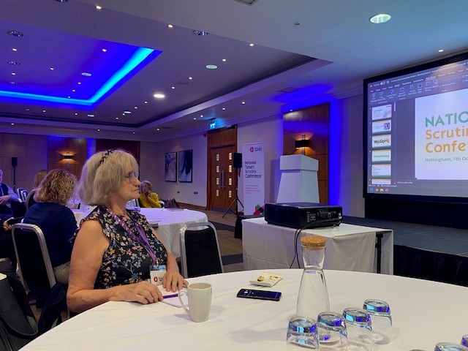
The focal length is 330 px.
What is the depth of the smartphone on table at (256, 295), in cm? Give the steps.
Edge pixels: (237, 292), (281, 296)
Real size ~ 16.5 cm
Size in pixels = sqrt((281 - 237)**2 + (296 - 292)**2) = 44 px
Depth = focal length * real size / size in pixels = 330 * 16.5 / 44 = 123.8 cm
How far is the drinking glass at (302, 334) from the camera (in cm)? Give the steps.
Edge pixels: (301, 316), (301, 346)
Real size ~ 7.8 cm
Size in pixels = 346 - 316 = 30 px
Depth = focal length * real size / size in pixels = 330 * 7.8 / 30 = 85.8 cm
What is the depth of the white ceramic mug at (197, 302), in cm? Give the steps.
Edge pixels: (195, 282), (195, 322)
Real size ~ 12.2 cm
Size in pixels = 322 - 282 = 40 px
Depth = focal length * real size / size in pixels = 330 * 12.2 / 40 = 100.6 cm
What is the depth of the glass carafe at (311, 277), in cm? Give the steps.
Edge pixels: (317, 235), (312, 319)
Real size ~ 24.7 cm
Size in pixels = sqrt((317 - 312)**2 + (319 - 235)**2) = 84 px
Depth = focal length * real size / size in pixels = 330 * 24.7 / 84 = 97.0 cm
